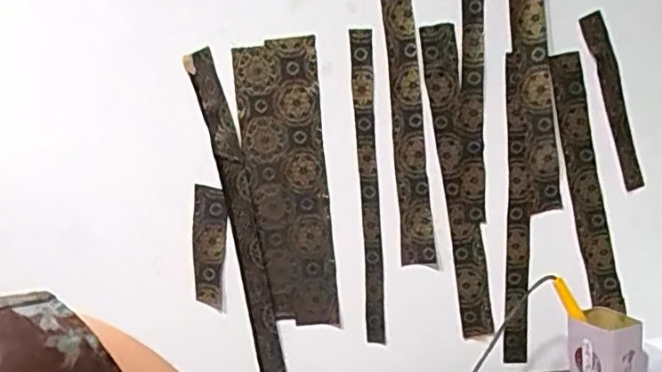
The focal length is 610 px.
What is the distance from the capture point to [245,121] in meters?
0.869

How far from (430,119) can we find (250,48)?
0.270m

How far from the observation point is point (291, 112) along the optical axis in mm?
868

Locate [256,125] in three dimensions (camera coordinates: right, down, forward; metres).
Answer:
(-0.105, -0.086, 0.866)

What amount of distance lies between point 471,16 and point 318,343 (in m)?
0.525

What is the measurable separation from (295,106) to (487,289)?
0.387 metres

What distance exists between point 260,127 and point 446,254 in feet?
1.065

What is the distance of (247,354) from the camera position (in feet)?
2.950

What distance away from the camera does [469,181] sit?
2.888ft

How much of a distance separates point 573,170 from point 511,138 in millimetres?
98

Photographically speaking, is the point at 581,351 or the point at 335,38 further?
the point at 335,38

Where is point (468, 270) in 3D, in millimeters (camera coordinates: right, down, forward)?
(200, 122, 891)

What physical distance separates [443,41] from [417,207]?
9.38 inches

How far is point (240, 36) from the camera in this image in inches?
33.35

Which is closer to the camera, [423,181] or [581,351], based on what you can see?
[581,351]

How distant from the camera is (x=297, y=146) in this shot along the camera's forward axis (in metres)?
0.873

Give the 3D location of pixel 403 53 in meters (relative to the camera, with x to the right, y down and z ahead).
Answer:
(0.104, -0.189, 0.876)

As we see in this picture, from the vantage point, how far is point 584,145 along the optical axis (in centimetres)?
86.6

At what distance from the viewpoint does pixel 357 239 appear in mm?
889

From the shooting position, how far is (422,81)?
865 mm
